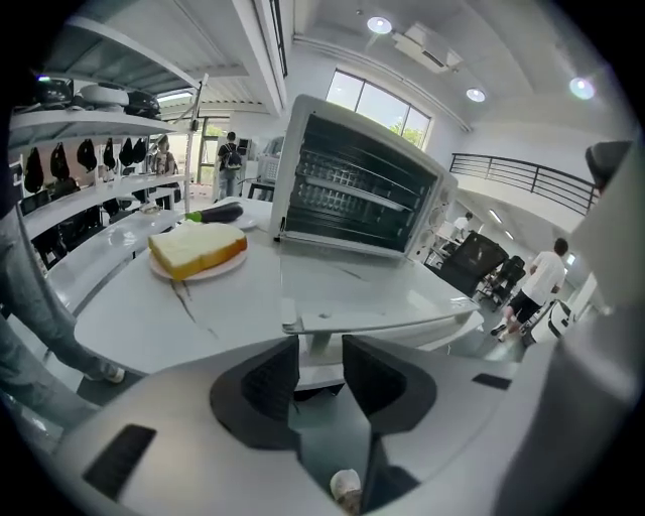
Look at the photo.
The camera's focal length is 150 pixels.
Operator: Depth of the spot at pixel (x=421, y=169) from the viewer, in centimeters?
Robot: around 28 cm
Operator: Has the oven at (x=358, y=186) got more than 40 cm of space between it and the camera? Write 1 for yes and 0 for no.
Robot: 0
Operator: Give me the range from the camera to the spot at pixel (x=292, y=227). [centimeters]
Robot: around 30 cm
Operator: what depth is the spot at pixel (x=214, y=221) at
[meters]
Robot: around 0.29 m
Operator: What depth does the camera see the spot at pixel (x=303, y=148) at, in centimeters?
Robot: around 23 cm
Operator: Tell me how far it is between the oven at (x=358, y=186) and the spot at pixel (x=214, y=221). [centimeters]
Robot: around 32 cm
